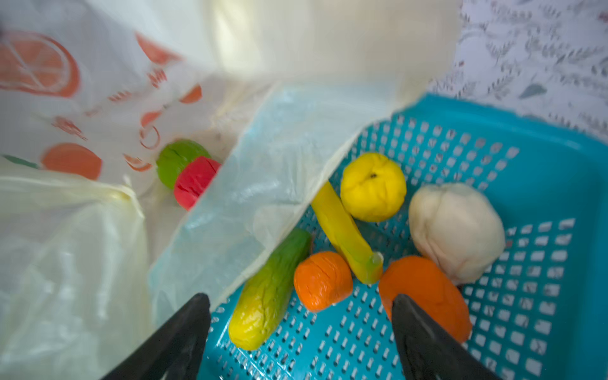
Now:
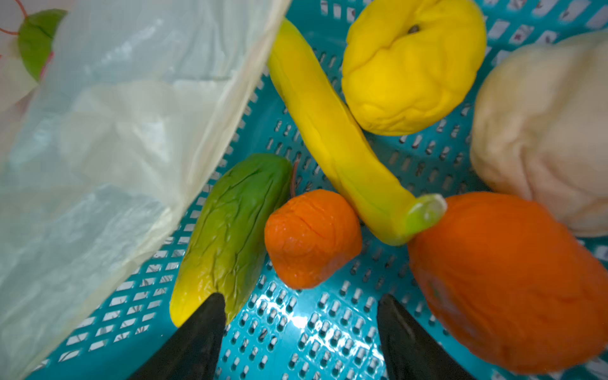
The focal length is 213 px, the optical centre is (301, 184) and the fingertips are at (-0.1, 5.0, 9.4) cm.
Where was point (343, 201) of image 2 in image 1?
[340, 258]
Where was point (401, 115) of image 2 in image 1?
[369, 213]
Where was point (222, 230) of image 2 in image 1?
[269, 273]
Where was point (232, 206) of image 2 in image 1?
[276, 258]
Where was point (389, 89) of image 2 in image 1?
[362, 201]
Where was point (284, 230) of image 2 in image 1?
[308, 271]
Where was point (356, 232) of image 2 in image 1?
[348, 276]
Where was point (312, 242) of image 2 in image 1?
[324, 280]
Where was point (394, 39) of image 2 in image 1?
[364, 180]
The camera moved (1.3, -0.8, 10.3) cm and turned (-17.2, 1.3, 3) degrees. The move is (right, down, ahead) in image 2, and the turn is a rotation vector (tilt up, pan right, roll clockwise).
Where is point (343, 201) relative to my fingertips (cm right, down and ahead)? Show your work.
Same point in image 1: (340, 258)
Lens distortion: small, but non-square pixels can throw off triangulation
Depth by eye ≈ 11.8 cm
Right of the camera = (x - centre x) * depth / focal length = (343 - 301) * 11.8 / 213 = 2.3 cm
Down from the camera = (y - centre y) * depth / focal length = (201 - 184) * 11.8 / 213 = 0.9 cm
Offset = (right, down, depth) - fingertips = (2.3, 0.9, 11.8) - (-0.1, 5.0, 9.4) = (2.4, -4.1, 2.4) cm
Is that point where the fingertips would close? no
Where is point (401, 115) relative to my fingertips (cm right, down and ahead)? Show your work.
Same point in image 1: (369, 213)
Lens distortion: small
With the camera's turn undone = (369, 213) rotated by (17.2, -1.3, -3) degrees = (364, 145)
Parallax in x = 364 - 401 = -37 px
Pixels from centre = 364 - 301 = 63 px
Depth = (focal length * move right - pixels from centre * move ahead) / parallax = (213 * 1.3 - 63 * 10.3) / (-37) = (276.9 - 648.9) / (-37) = -372 / (-37) = 10.1 cm
Right of the camera ≈ 4.7 cm
Down from the camera ≈ -3.1 cm
Offset = (right, down, depth) - fingertips = (4.7, -3.1, 10.1) - (-0.1, 5.0, 9.4) = (4.8, -8.1, 0.7) cm
Is that point where the fingertips would close? no
